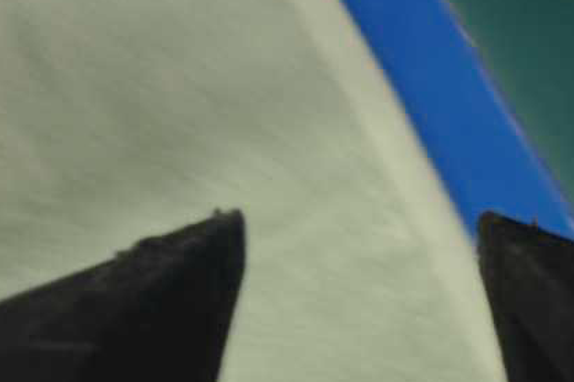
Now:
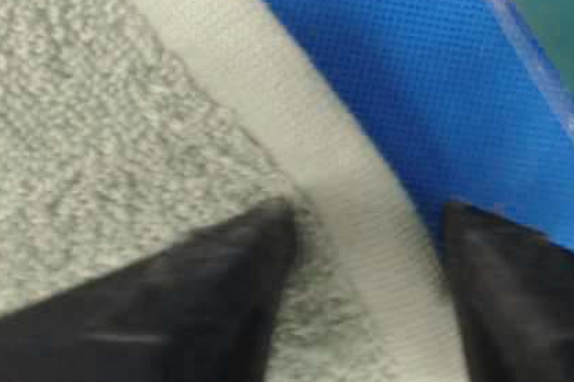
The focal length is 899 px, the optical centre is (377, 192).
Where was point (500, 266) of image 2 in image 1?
on the gripper
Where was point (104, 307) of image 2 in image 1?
on the gripper
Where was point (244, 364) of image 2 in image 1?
on the gripper
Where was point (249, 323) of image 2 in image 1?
on the gripper
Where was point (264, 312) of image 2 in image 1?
on the gripper
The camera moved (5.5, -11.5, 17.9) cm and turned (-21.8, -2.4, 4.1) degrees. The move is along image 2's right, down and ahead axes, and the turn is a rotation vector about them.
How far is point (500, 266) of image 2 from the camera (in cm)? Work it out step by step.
Same point in image 1: it moves with the camera, so can't triangulate
Estimated depth ≈ 11.8 cm
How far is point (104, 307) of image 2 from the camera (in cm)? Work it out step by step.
Same point in image 1: it moves with the camera, so can't triangulate
Estimated depth ≈ 9.7 cm
